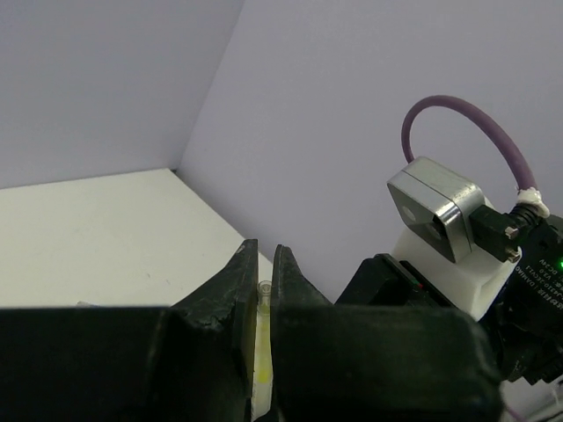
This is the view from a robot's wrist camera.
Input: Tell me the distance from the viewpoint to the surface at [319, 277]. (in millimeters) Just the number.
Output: 839
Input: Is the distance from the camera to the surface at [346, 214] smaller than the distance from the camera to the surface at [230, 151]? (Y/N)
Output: Y.
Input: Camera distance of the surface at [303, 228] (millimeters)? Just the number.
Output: 833
